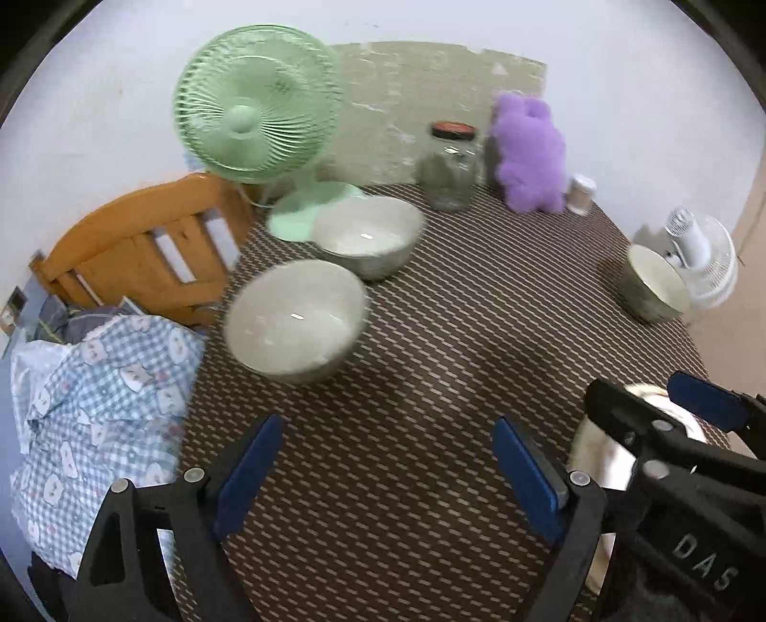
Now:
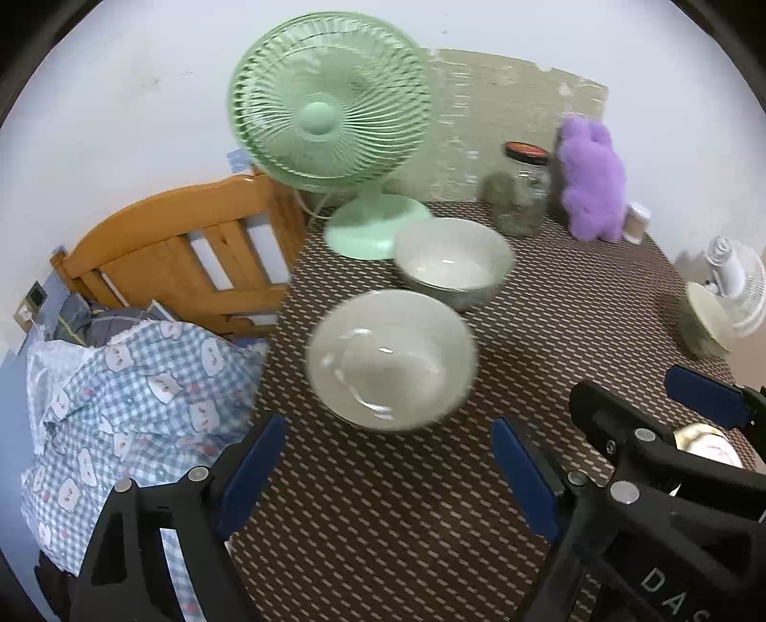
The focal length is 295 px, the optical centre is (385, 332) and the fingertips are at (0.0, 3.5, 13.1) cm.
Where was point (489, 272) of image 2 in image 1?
[403, 240]
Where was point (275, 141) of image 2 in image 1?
[209, 141]
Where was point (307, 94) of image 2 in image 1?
[233, 98]
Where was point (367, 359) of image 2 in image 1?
[281, 326]
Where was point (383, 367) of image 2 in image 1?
[295, 333]
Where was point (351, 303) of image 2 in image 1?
[260, 278]
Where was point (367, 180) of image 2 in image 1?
[292, 168]
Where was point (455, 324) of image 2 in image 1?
[354, 284]
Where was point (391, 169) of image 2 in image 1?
[310, 157]
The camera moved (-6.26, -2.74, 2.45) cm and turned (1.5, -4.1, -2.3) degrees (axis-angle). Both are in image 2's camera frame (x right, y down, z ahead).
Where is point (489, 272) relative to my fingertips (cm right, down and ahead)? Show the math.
Match in image 1: (403, 240)
Lens distortion: too large to triangulate
Depth ≈ 30.6 cm
Right of the camera ≈ 11.4 cm
Down from the camera ≈ -6.7 cm
Offset = (right, down, depth) - fingertips = (11.4, -6.7, 30.6) - (0.0, 3.5, 13.1) = (11.4, -10.2, 17.5) cm
Is that point where the fingertips would close? no
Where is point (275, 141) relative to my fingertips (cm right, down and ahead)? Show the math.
Match in image 1: (209, 141)
Lens distortion: too large to triangulate
Depth ≈ 22.9 cm
Right of the camera ≈ -10.8 cm
Down from the camera ≈ -18.8 cm
Offset = (right, down, depth) - fingertips = (-10.8, -18.8, 22.9) - (0.0, 3.5, 13.1) = (-10.8, -22.3, 9.8) cm
Is that point where the fingertips would close? no
